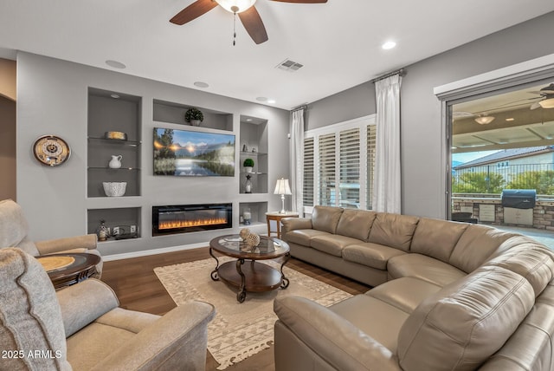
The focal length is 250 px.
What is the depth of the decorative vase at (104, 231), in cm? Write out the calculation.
Edge pixels: (102, 219), (103, 241)
Actual span ≈ 34.5 cm
Apparent span = sqrt((103 - 102)^2 + (241 - 219)^2) = 22 px
Depth = focal length * actual span / apparent span = 250 * 34.5 / 22 = 392.0 cm
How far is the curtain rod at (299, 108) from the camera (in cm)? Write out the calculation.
Edge pixels: (290, 110), (307, 107)
Actual span ≈ 38.2 cm
Apparent span = sqrt((307 - 290)^2 + (110 - 107)^2) = 17 px
Depth = focal length * actual span / apparent span = 250 * 38.2 / 17 = 561.8 cm
